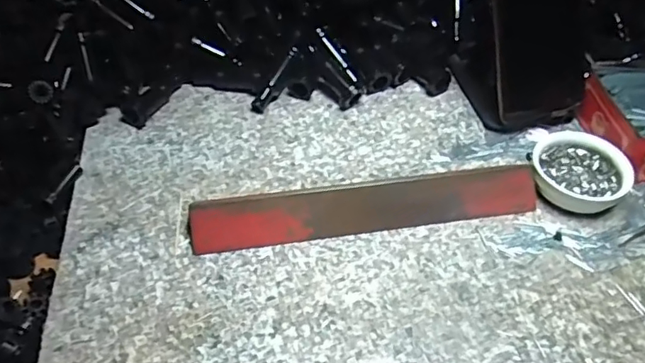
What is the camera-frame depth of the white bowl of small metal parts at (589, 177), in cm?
44.0
